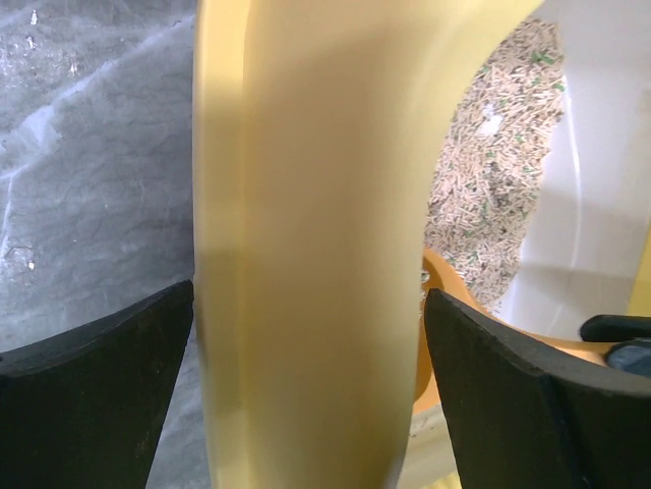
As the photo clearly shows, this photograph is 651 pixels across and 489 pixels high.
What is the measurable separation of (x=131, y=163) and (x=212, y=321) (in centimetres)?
10.0

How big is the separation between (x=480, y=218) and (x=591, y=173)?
0.283ft

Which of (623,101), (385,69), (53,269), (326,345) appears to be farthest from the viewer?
(623,101)

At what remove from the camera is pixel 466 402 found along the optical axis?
104 mm

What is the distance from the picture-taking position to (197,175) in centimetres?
11.0

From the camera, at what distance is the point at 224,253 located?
116 mm

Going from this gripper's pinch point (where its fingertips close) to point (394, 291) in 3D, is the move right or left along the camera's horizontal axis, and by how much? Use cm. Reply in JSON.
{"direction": "right", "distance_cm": 2.1}

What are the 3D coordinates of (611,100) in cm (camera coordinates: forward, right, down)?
(25.9, 18.9, -9.6)

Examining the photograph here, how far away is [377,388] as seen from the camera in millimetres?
95

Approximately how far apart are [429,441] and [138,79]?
0.300m

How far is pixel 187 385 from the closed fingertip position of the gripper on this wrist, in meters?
0.119

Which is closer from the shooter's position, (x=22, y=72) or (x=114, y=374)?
(x=114, y=374)

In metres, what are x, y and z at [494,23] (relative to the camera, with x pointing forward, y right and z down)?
(0.074, 0.032, -0.042)

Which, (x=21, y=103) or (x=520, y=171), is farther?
(x=520, y=171)

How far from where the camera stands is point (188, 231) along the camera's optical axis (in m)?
0.201

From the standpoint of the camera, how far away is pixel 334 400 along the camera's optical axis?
0.335 ft

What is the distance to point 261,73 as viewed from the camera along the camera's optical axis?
101 mm

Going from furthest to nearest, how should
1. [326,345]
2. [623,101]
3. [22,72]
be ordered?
[623,101], [22,72], [326,345]

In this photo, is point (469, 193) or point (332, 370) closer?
point (332, 370)

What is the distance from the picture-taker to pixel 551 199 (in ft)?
0.982

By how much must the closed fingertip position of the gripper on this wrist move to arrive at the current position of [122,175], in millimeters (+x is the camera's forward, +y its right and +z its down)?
(31, -86, -50)

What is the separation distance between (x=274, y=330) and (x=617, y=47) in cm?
27.6

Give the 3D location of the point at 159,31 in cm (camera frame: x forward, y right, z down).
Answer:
(17.1, -7.2, -9.4)

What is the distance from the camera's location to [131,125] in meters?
0.176

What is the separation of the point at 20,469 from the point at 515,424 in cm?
9.1

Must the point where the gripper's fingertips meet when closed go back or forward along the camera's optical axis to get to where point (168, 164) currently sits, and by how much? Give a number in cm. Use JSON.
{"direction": "forward", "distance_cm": 3.8}

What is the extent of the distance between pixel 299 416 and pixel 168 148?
0.446 feet
